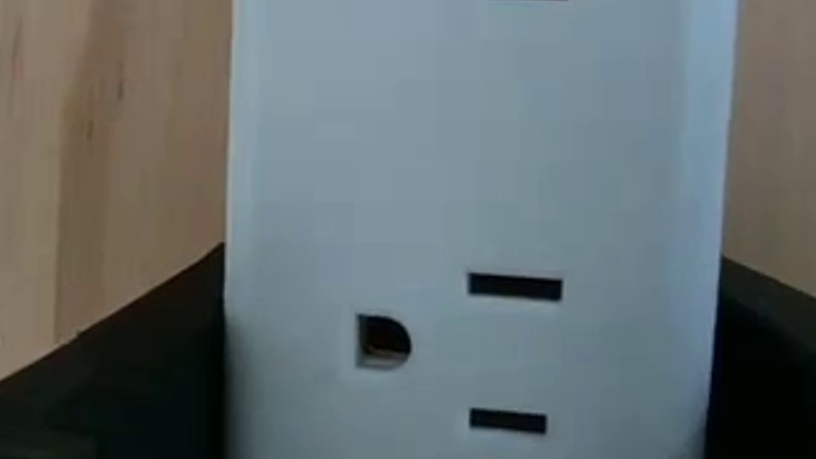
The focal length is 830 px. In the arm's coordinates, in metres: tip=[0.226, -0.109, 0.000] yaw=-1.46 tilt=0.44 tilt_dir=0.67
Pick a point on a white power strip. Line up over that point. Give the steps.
White power strip: pixel (483, 131)
Where the gripper would land: (438, 283)
Gap right in the picture ≈ 0.010 m
Gap up in the picture ≈ 0.019 m
Picture right, in the arm's axes = (cos(yaw), sin(yaw)) = (cos(-1.46), sin(-1.46)) = (0.111, -0.994)
Picture up, in the arm's axes = (-sin(yaw), cos(yaw)) = (0.994, 0.111)
Move = gap right × picture right + gap up × picture up = 0.010 × (0.111, -0.994) + 0.019 × (0.994, 0.111) = (0.020, -0.008) m
Target = tip + move = (0.226, -0.109) + (0.020, -0.008) = (0.246, -0.117) m
Length of the move = √(0.020² + (-0.008)²) = 0.022 m
Lined up before the move (within 0.02 m)? 0.022 ≥ 0.02, so no
